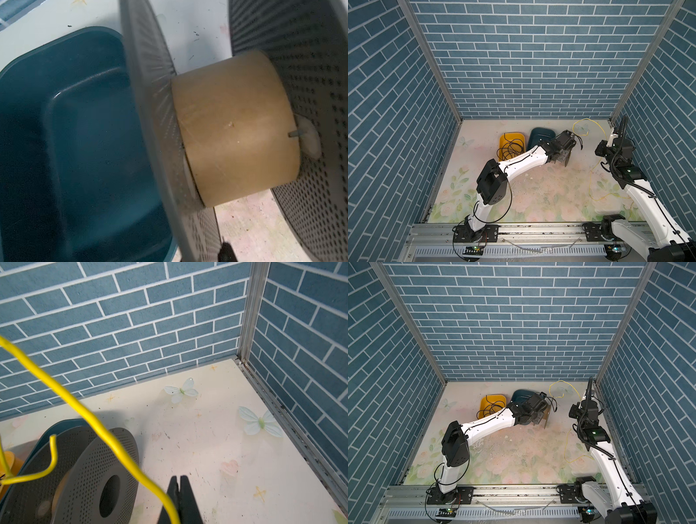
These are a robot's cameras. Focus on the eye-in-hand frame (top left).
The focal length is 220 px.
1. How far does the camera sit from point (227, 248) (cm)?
8.6cm from the camera.
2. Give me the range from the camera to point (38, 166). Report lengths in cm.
Roughly 29.1cm from the viewpoint.
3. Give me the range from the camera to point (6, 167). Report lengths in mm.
Somewhere near 257mm.
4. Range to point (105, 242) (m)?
Close to 0.268m.
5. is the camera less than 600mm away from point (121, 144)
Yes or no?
Yes.
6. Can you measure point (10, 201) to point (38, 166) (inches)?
That's roughly 2.0in.
